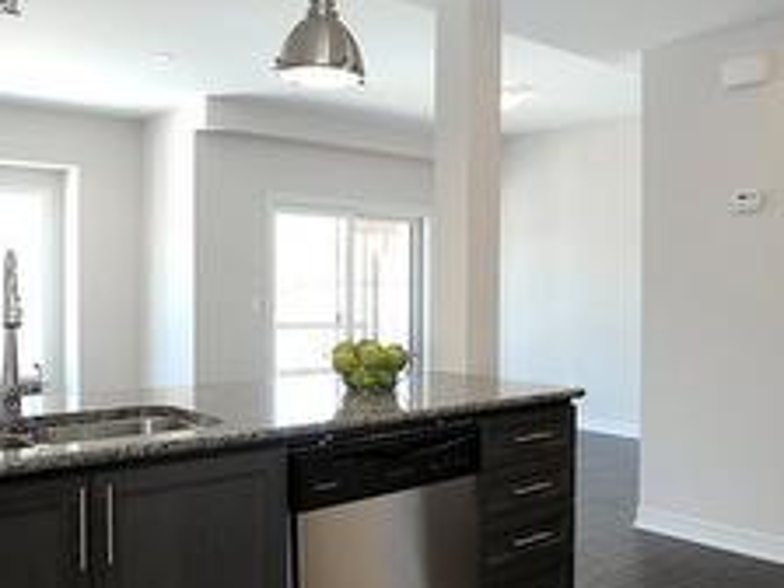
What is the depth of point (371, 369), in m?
2.643
